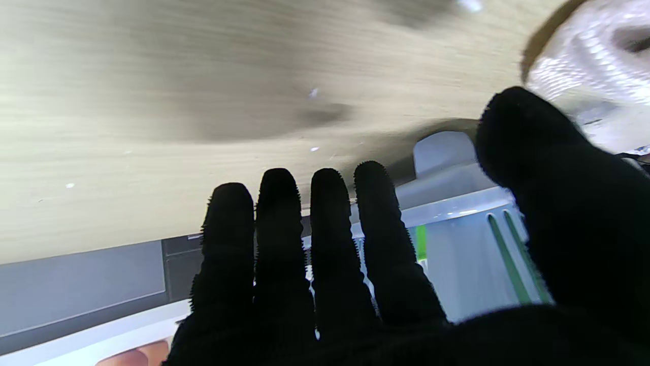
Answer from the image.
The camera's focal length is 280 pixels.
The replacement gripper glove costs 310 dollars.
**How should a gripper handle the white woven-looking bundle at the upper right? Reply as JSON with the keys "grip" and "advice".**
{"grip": "gentle", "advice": "Close around the whole bundle so that it does not come loose or snag."}

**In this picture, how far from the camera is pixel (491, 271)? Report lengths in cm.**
19 centimetres

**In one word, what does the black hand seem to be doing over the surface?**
Reaching

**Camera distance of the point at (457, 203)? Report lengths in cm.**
19 centimetres

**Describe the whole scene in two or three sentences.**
Black, fuzzy-looking fingers reach in from the bottom and right over a pale, wood-like surface. A white, woven-looking bundle sits at the upper right, and a pale blue-grey plastic container with slots lies below it. Grey and white flat-sided items are partly visible at the lower left.

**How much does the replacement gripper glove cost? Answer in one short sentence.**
It costs 310 dollars.

